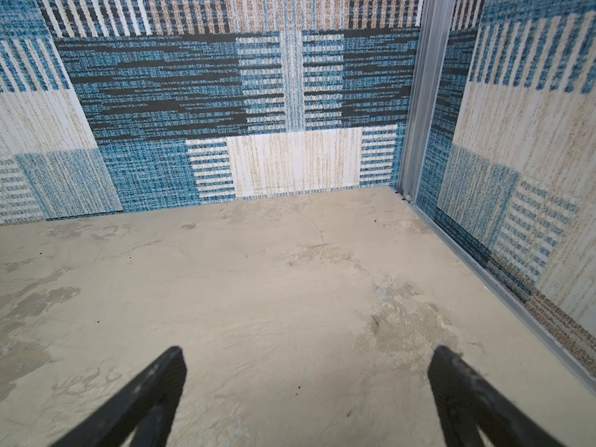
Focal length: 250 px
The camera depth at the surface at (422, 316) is 252 mm.
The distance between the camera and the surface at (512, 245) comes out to 313 mm.
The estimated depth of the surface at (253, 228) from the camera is 400 mm.
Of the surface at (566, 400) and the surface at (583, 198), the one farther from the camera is the surface at (583, 198).
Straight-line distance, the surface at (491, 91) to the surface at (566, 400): 320 mm.
